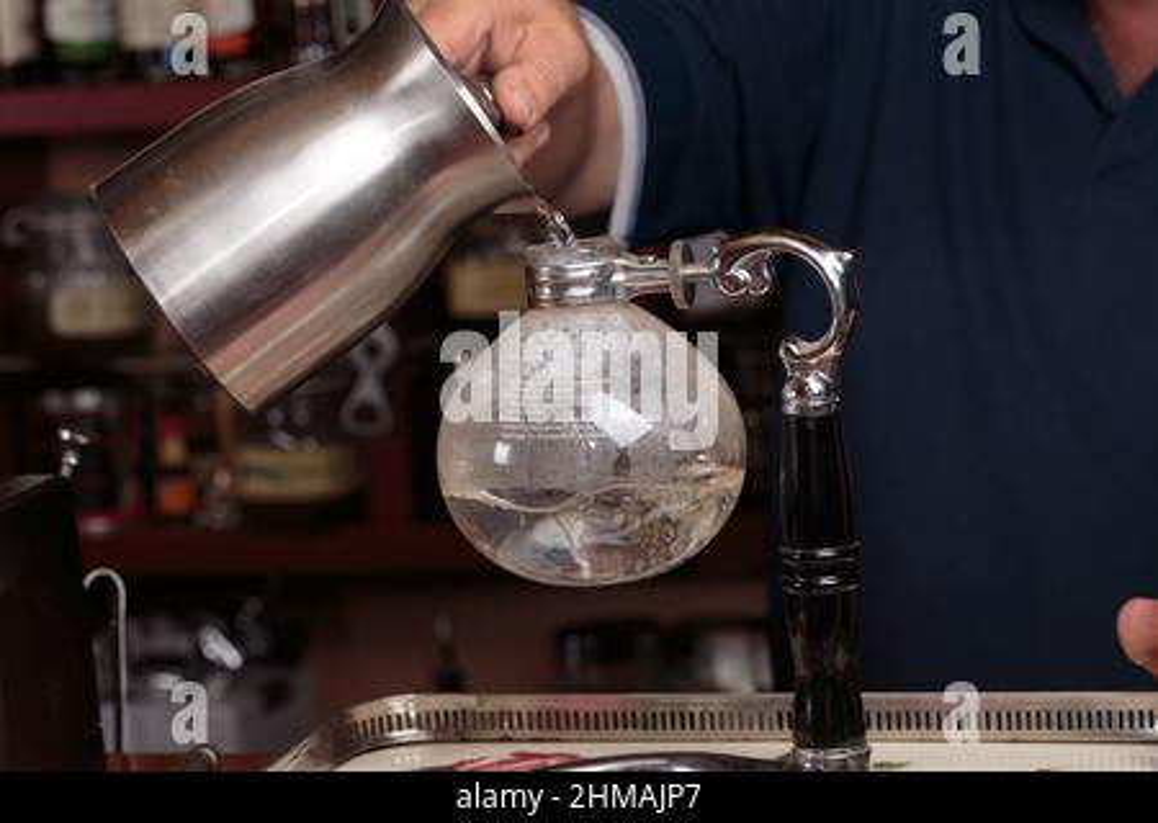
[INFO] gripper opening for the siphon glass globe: 10.1 cm.
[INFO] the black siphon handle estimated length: 11.8 cm.
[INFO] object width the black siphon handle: 2.4 cm.
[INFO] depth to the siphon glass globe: 104.3 cm.
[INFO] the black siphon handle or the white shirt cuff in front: The black siphon handle.
